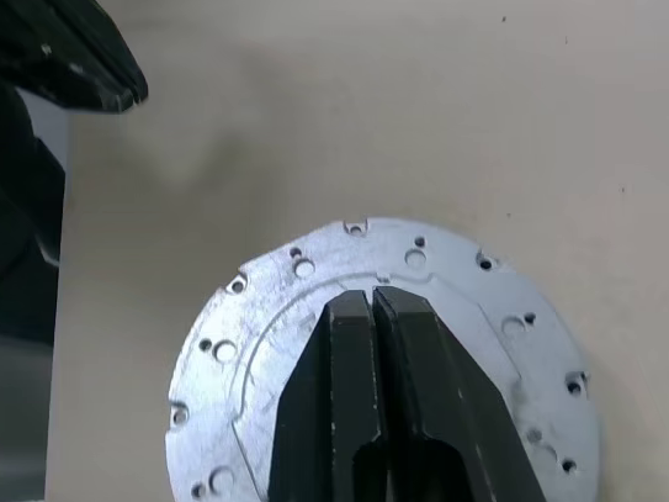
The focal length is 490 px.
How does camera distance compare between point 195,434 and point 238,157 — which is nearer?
point 195,434

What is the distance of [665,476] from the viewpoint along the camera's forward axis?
12.2cm

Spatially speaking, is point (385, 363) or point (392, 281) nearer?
point (385, 363)

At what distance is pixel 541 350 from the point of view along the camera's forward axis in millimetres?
102

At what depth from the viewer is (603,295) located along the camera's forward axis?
14.8 cm

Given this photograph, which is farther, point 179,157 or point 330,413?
point 179,157

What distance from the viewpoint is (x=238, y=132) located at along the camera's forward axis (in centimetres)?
19.0

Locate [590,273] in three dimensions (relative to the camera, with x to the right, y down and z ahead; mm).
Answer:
(80, 7, 152)

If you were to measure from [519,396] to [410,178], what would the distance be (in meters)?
0.096

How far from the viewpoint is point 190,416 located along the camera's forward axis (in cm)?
10.0

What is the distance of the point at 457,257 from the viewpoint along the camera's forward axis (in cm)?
11.4

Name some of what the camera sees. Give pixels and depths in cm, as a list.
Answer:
- lid (484,328): 10.4 cm

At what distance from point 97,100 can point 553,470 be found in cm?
13.0

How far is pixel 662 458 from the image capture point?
12.4cm

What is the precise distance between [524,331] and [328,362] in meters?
0.053

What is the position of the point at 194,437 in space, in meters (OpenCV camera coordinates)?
(-0.029, 0.039, 0.098)

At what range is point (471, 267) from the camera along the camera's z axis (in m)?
0.113
